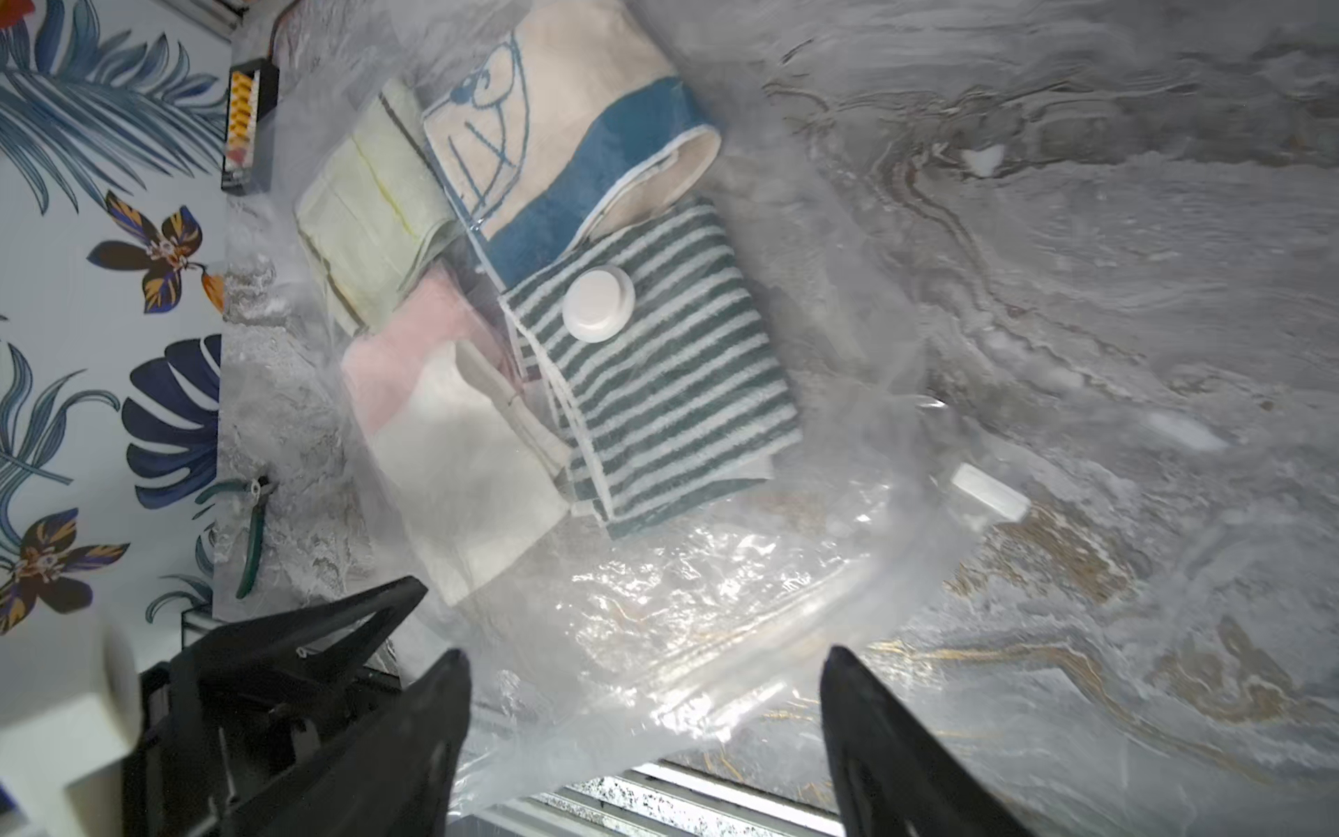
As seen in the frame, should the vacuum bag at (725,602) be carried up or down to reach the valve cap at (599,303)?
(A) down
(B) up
B
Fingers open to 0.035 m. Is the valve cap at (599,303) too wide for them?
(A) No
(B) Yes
B
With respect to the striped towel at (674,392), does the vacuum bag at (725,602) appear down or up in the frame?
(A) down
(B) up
A
